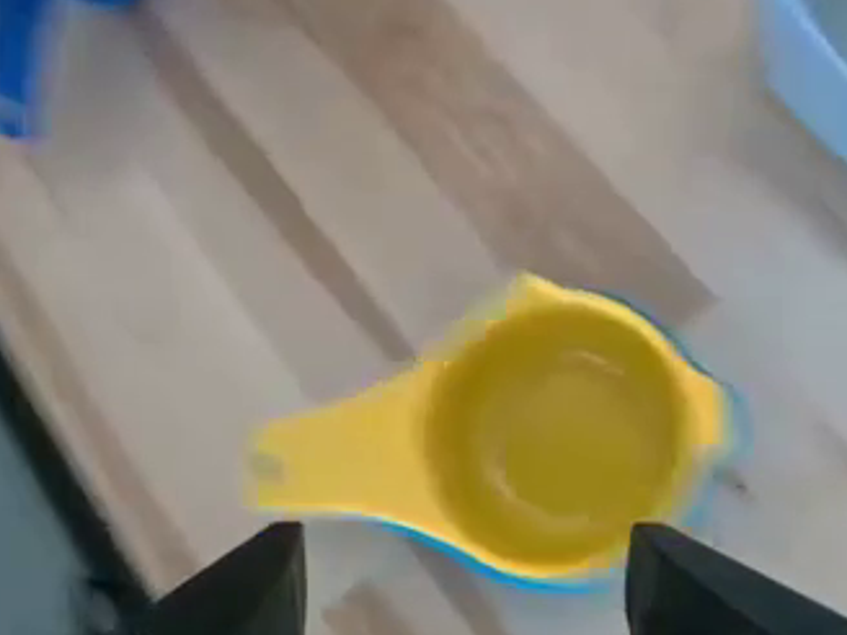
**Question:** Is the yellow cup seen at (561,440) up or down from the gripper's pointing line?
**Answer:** Down

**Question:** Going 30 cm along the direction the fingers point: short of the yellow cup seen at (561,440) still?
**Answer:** No

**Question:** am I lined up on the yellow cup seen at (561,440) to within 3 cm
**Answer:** No

